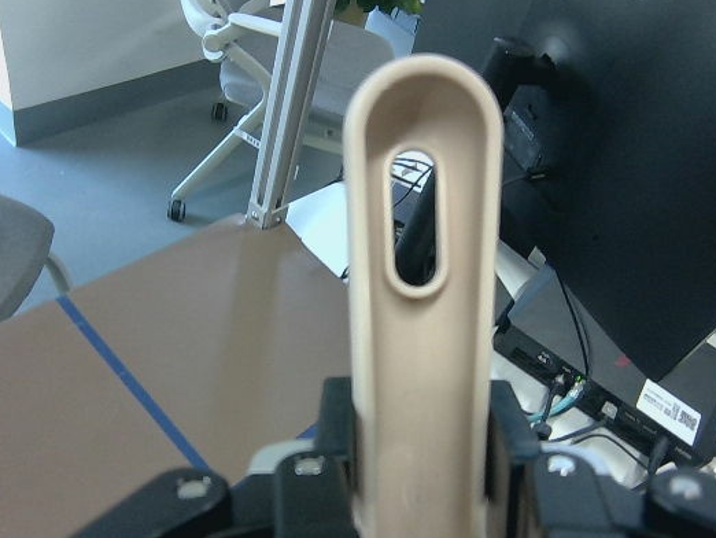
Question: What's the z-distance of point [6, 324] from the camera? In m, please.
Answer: Roughly 0.547 m.

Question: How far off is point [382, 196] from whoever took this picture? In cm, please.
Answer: Depth: 14.5 cm.

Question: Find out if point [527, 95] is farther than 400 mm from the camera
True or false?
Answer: true

